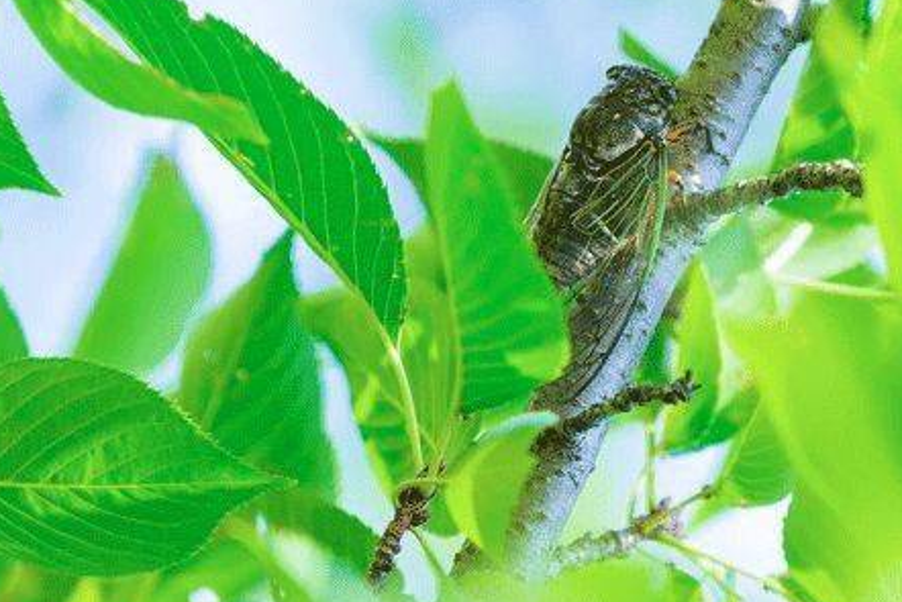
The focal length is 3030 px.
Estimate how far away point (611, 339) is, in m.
0.689
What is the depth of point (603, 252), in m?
0.685
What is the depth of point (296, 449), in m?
0.725
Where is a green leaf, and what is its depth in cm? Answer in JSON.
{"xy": [286, 129], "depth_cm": 57.6}
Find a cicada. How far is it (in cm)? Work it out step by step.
Position in the image: (609, 180)
Edges: (564, 292), (652, 70)
Apparent span = sqrt((652 - 564)**2 + (292 - 70)**2) = 239 px
Real span ~ 5.4 cm
Depth = focal length * real span / apparent span = 3030 * 5.4 / 239 = 68.5 cm
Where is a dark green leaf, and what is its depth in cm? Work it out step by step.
Position in the image: (260, 376)
Edges: (266, 254), (276, 472)
Apparent span = sqrt((276 - 266)**2 + (472 - 254)**2) = 218 px
Real span ~ 5.2 cm
Depth = focal length * real span / apparent span = 3030 * 5.2 / 218 = 72.3 cm
